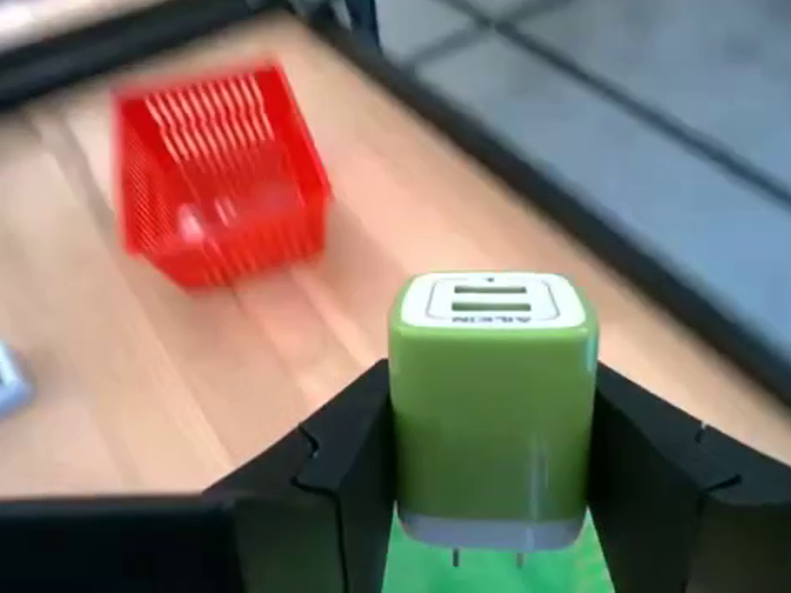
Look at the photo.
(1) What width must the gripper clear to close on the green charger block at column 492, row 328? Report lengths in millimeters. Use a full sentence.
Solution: The real-world width of the green charger block at column 492, row 328 is close to 30 mm.
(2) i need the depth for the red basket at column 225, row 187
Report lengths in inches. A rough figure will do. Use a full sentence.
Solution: The estimated depth of the red basket at column 225, row 187 from the camera is 15 in.
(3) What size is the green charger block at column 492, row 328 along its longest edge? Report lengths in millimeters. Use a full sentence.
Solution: At full length, the green charger block at column 492, row 328 measures close to 46 mm.
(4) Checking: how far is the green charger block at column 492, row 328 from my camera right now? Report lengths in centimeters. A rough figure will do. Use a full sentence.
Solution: The green charger block at column 492, row 328 lies at roughly 8 cm from the camera.
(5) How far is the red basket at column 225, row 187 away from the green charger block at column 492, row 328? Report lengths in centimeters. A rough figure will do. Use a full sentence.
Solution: distance from the red basket at column 225, row 187 to the green charger block at column 492, row 328 is roughly 35 cm
